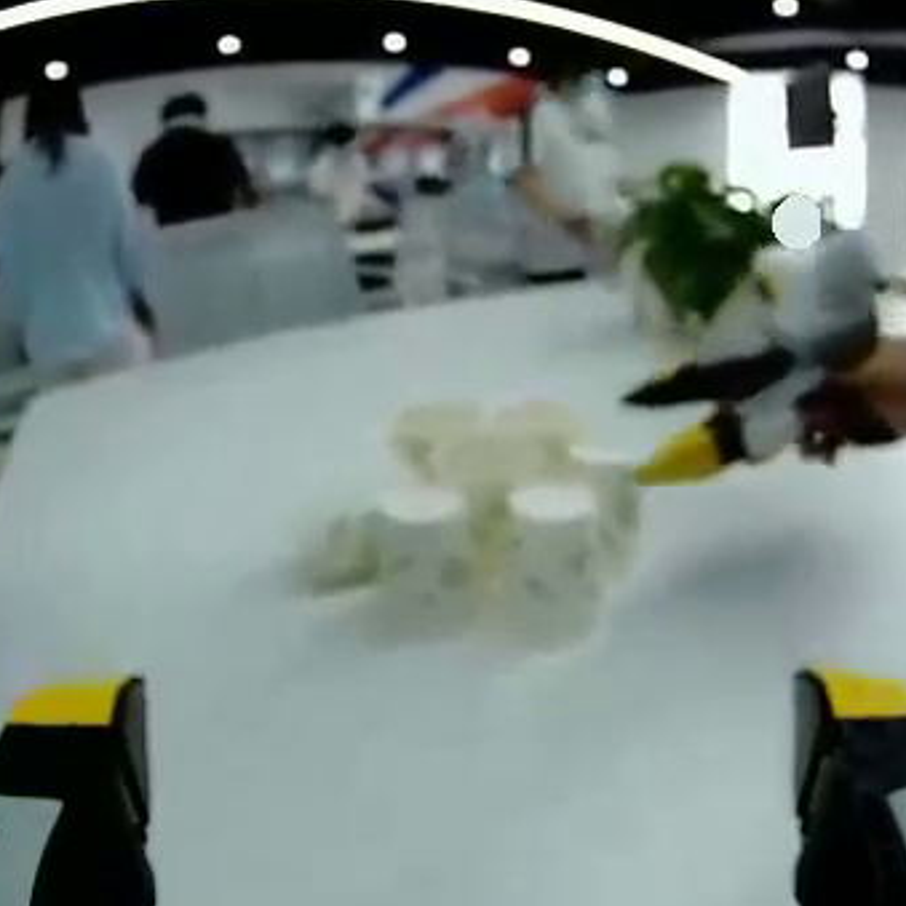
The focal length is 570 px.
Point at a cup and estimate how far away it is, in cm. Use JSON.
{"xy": [554, 527], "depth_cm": 29.3}
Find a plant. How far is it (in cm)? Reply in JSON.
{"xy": [698, 236], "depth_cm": 75.6}
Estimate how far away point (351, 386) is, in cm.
76.0
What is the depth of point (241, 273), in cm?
107.5
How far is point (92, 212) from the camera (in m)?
1.338
